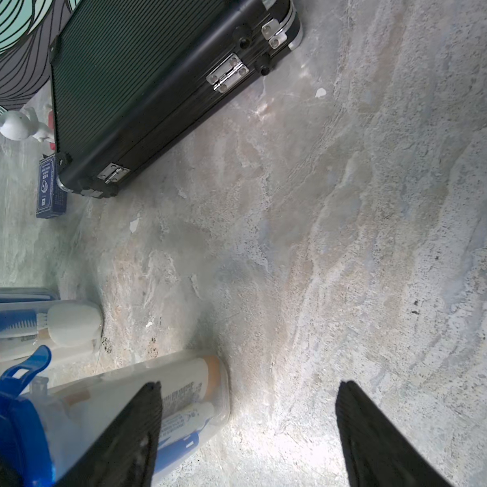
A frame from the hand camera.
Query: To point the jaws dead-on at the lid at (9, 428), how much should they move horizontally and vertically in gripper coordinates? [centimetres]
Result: Left: 11.0 cm / down: 4.2 cm.
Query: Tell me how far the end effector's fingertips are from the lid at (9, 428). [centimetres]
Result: 11.8 cm.
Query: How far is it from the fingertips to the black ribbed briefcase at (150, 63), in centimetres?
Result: 26.4 cm.
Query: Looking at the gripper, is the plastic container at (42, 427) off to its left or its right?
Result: Left.
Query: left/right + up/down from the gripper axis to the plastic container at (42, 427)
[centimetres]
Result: Left: 9.5 cm / down: 4.3 cm.
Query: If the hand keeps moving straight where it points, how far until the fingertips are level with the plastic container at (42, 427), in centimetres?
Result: 1.5 cm.
